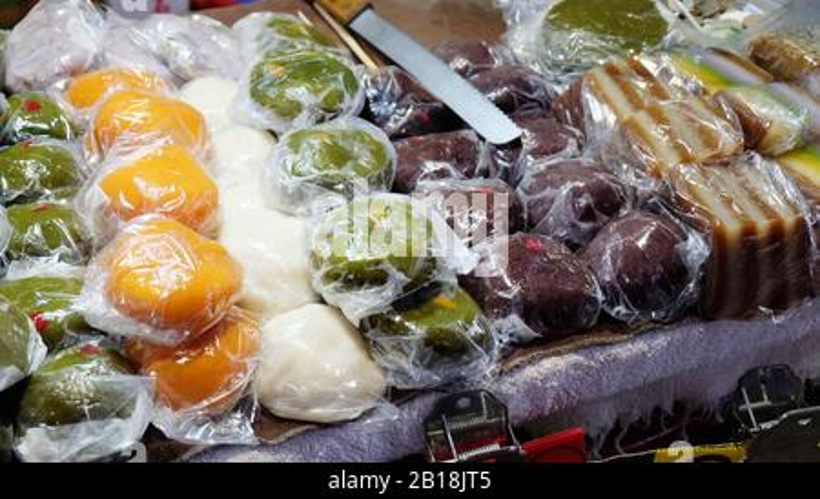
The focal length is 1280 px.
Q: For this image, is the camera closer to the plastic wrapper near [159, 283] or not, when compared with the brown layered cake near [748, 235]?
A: Yes.
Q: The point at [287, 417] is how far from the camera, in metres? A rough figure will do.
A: About 0.69 m.
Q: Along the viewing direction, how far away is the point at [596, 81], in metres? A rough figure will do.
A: About 0.87 m.
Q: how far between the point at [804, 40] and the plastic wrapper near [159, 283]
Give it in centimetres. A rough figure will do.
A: About 53 cm.
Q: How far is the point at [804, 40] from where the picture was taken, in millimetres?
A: About 936 mm.
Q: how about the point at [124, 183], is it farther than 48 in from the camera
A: No.
